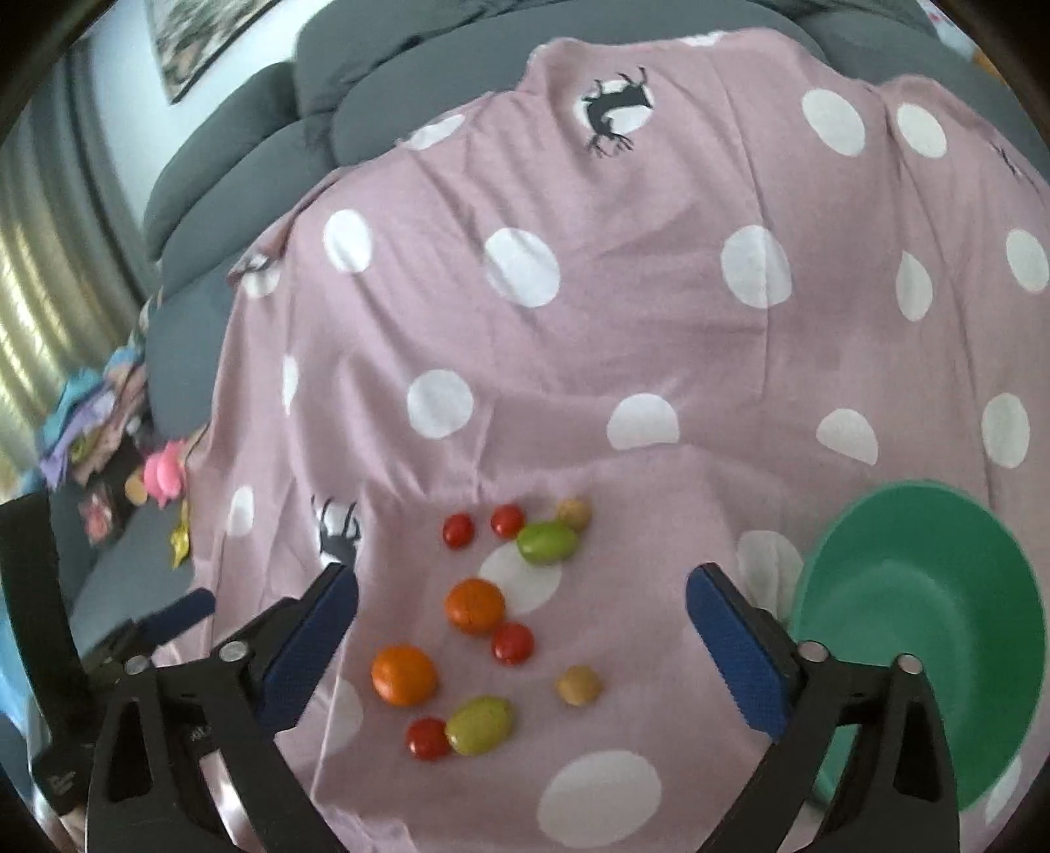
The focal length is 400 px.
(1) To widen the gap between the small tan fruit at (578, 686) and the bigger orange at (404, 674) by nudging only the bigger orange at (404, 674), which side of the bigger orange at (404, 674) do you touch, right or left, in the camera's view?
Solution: right
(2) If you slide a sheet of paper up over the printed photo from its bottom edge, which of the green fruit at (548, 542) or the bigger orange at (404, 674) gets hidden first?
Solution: the bigger orange
